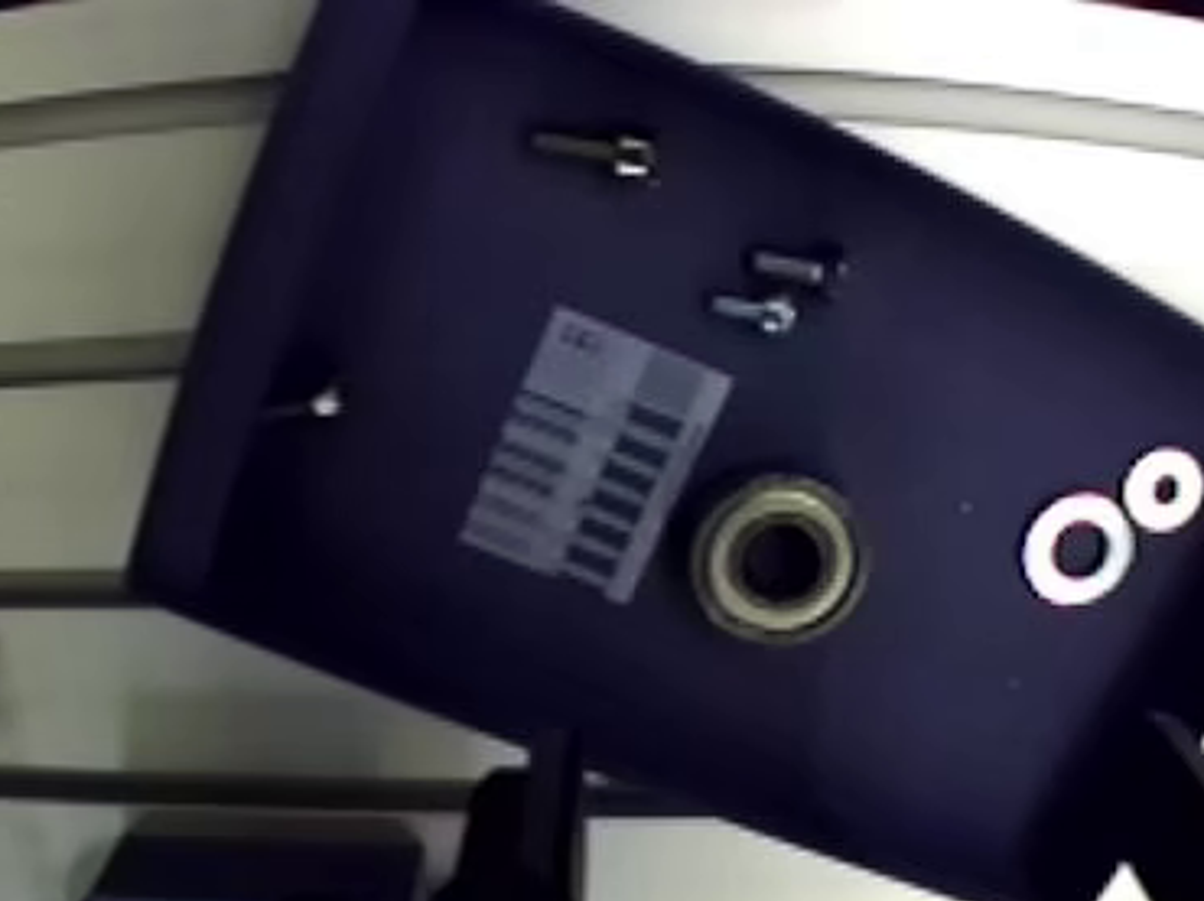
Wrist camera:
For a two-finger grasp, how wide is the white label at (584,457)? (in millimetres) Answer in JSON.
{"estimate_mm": 36}

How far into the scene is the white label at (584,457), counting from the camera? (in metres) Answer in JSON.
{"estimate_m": 0.237}

